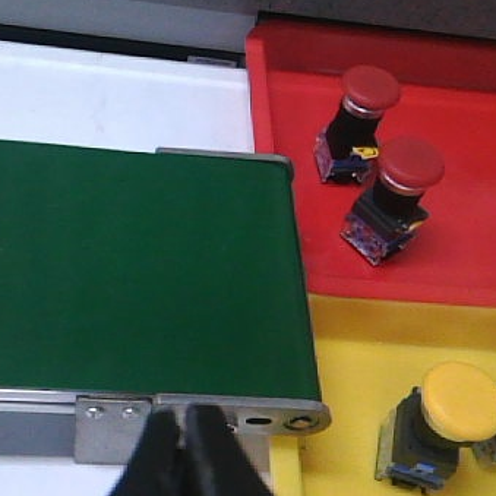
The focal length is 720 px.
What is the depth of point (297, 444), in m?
0.348
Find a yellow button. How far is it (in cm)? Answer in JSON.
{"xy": [461, 401], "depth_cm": 31.9}
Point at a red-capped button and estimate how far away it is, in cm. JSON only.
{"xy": [370, 87], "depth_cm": 44.6}
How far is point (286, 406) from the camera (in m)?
0.316
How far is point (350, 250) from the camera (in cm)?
46.4
